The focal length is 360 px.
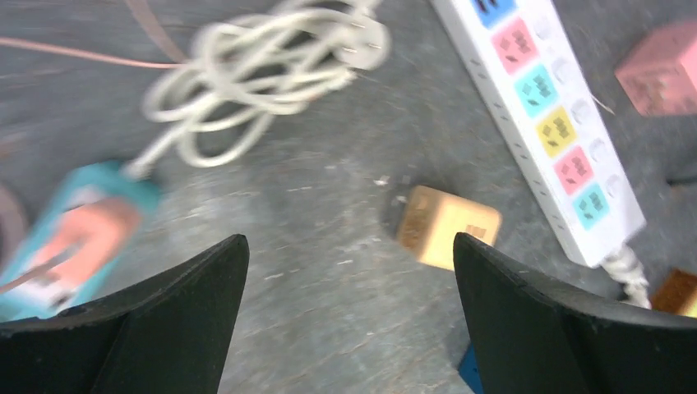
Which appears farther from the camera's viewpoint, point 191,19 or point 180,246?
point 180,246

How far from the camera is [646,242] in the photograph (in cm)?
40.0

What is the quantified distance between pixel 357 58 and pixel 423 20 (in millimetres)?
95

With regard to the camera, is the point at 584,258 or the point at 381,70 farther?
the point at 584,258

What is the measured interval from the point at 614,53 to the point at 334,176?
30.4 cm

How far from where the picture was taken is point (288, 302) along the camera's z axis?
30.5cm

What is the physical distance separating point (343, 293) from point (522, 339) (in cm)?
23.8

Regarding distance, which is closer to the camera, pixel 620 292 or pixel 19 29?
pixel 19 29

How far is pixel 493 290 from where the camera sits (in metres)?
0.107

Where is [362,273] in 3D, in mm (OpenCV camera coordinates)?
(7, 68, 318)

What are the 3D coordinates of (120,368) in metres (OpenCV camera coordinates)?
(-0.045, 0.033, 0.068)

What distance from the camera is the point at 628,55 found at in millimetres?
350

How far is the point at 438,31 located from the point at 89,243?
0.292m

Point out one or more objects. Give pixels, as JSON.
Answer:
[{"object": "white cable coil", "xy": [263, 74]}]

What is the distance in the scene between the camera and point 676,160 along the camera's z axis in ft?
1.281

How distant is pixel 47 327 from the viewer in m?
0.058

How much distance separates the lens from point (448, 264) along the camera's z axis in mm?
272

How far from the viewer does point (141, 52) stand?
24.7 cm
